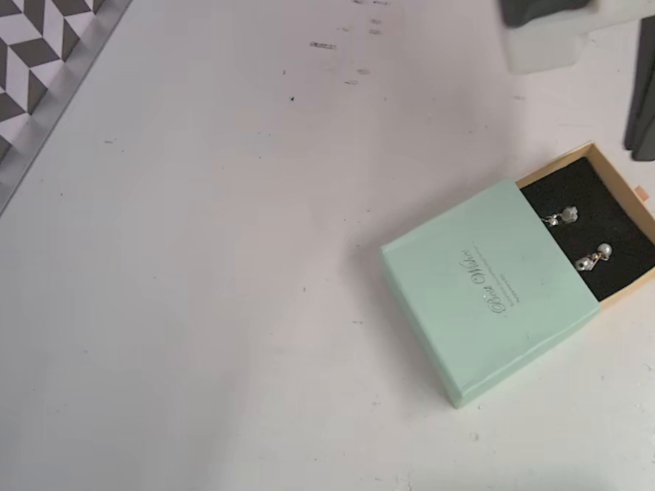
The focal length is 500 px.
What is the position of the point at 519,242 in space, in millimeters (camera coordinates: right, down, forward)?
(115, -2, 280)

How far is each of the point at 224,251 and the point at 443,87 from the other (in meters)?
0.189

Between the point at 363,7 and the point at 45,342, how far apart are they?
31.0cm

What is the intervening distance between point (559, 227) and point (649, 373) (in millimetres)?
93

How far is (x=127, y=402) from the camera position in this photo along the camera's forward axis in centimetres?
30.2

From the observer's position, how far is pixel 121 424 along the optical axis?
29.8 cm

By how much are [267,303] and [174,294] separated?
2.27 inches

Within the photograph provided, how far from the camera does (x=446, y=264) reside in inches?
11.07

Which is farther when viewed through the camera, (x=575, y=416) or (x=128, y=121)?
(x=128, y=121)

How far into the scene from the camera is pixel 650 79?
0.196 m

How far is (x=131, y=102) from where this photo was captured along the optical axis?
38.6cm

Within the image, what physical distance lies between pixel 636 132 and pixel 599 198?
0.289 ft

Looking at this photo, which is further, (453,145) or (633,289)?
(453,145)

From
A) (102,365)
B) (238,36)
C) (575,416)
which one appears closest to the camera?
(575,416)

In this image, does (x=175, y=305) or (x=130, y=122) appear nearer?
(x=175, y=305)

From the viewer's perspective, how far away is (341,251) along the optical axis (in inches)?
12.52

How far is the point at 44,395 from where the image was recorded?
1.020ft

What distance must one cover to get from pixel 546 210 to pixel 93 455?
0.289 metres

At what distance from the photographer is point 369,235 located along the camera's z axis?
32.0 cm

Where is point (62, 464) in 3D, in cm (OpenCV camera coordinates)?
(-13.6, 10.7, 29.5)

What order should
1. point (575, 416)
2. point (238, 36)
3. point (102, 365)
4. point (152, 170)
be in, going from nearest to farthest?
point (575, 416) → point (102, 365) → point (152, 170) → point (238, 36)

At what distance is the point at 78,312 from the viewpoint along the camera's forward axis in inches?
12.89

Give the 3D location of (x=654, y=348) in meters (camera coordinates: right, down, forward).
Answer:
(0.192, 0.057, 0.270)
